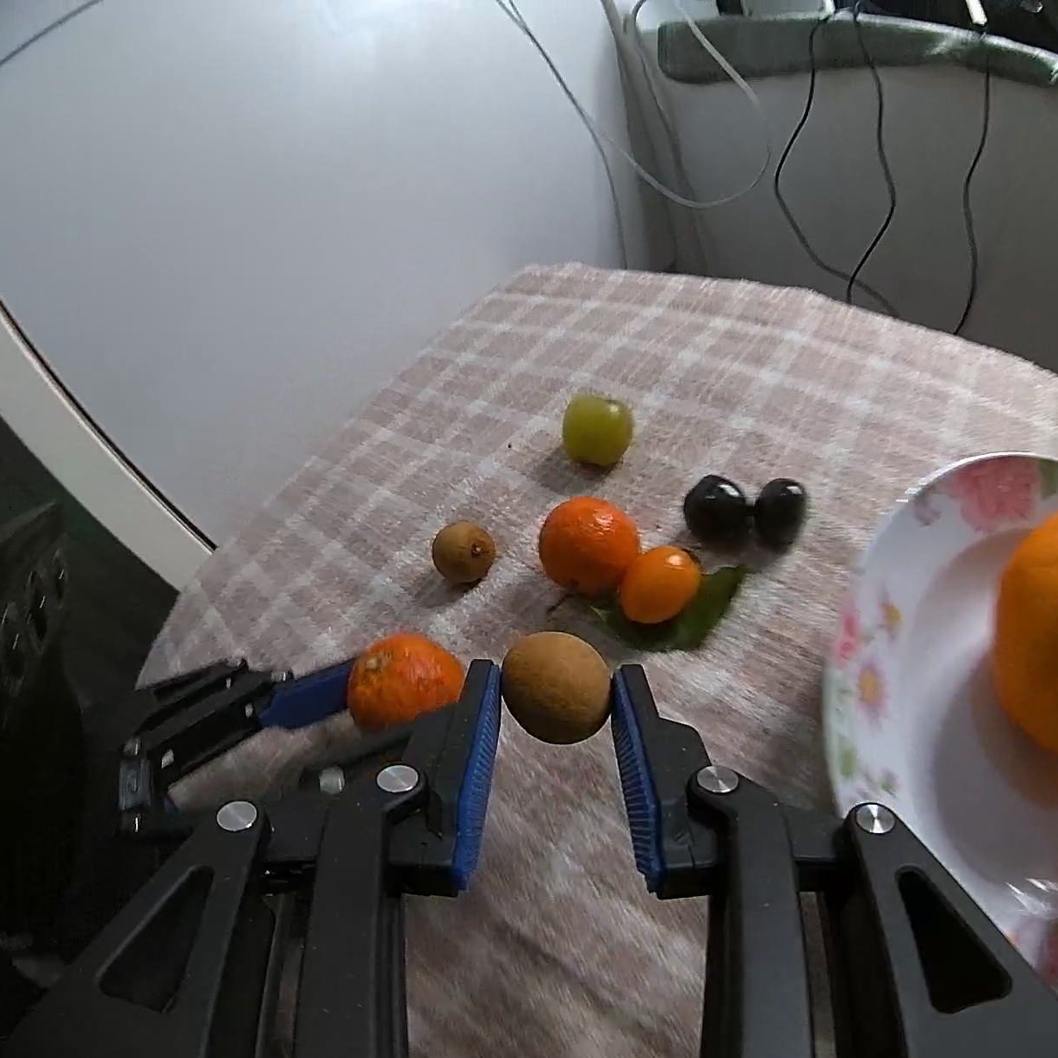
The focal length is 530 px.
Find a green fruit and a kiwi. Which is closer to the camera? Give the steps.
Green fruit: at (596, 427), depth ≈ 22.8 cm
Kiwi: at (557, 696), depth ≈ 11.0 cm
Depths: 11.0 < 22.8
Answer: kiwi
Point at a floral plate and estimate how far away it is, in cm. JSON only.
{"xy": [917, 690], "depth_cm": 12.7}
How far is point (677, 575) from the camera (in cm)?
17.1
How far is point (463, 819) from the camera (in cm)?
7.2
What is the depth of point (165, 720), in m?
0.14
